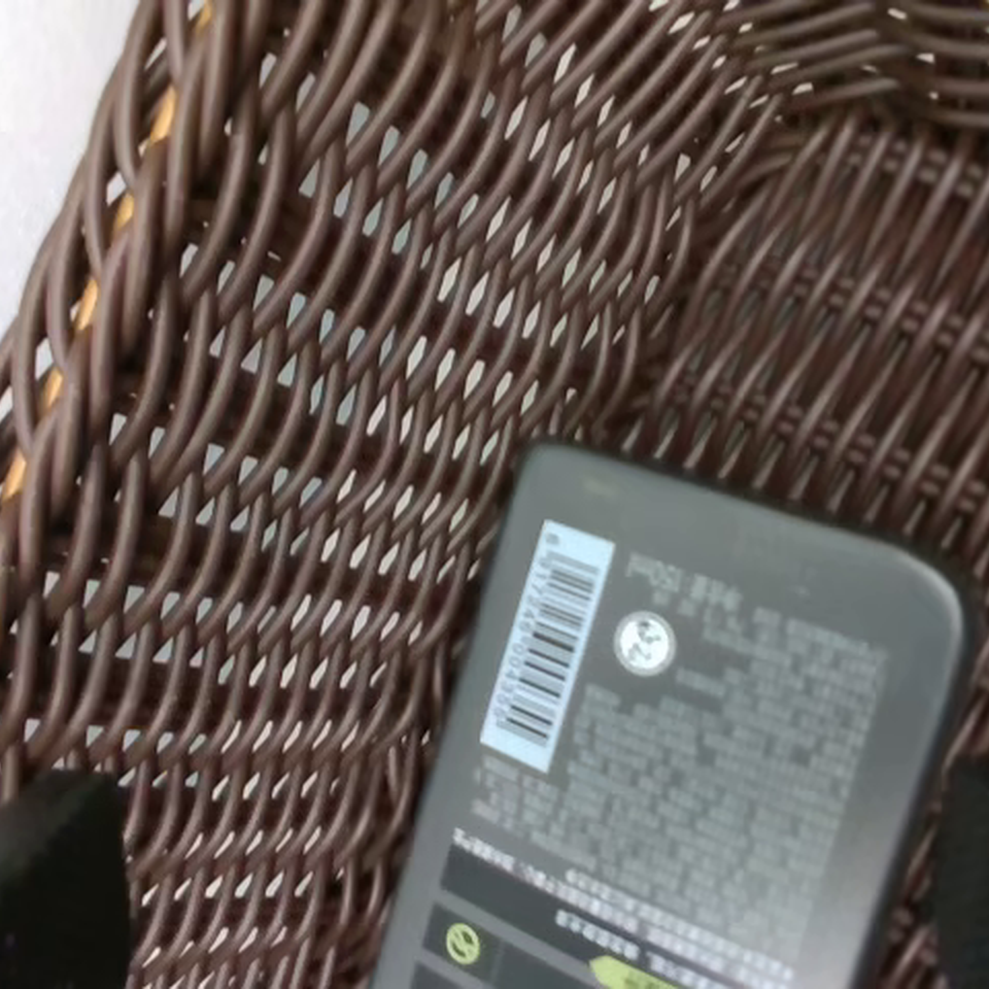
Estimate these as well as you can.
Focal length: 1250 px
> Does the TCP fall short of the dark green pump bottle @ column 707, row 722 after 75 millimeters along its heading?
No.
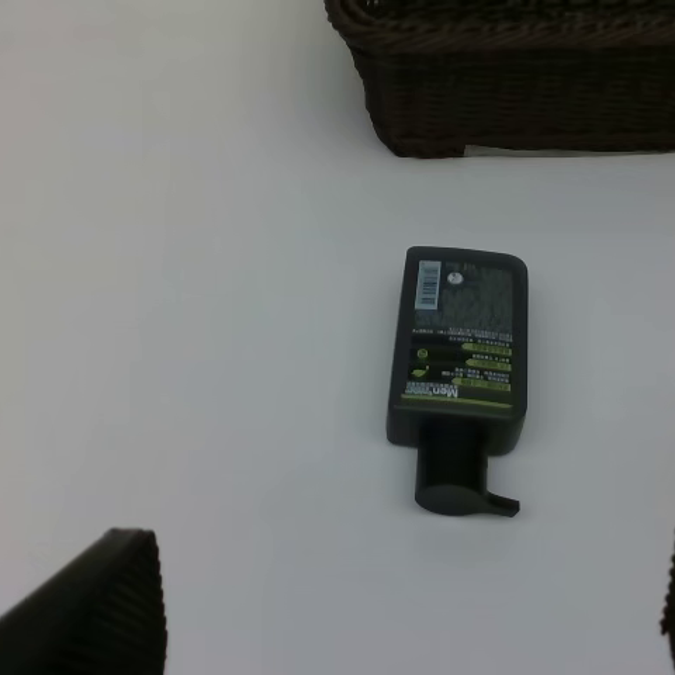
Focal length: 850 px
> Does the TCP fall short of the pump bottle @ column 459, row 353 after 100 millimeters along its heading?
Yes.
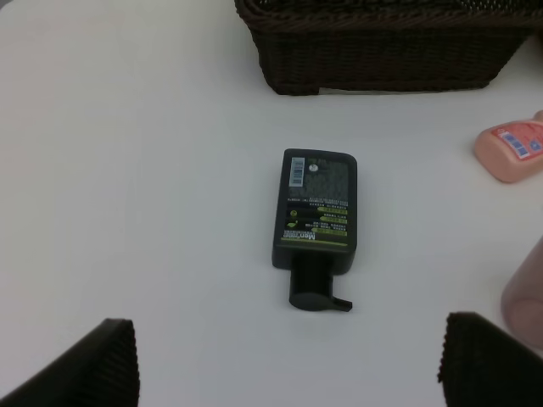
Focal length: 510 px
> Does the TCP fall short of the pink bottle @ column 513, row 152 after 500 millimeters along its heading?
No.
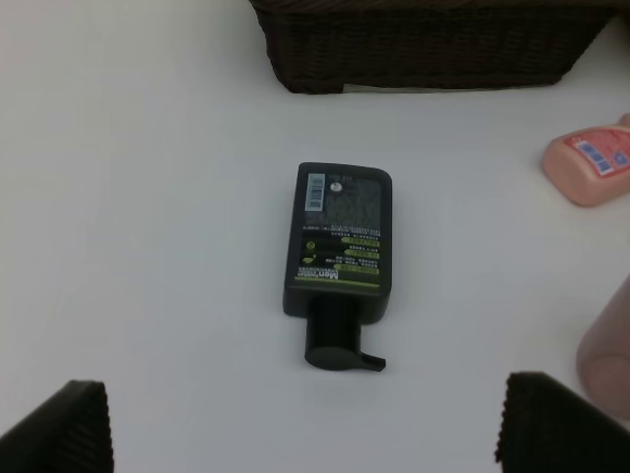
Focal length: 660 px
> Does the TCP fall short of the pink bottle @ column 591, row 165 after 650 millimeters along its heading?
No.
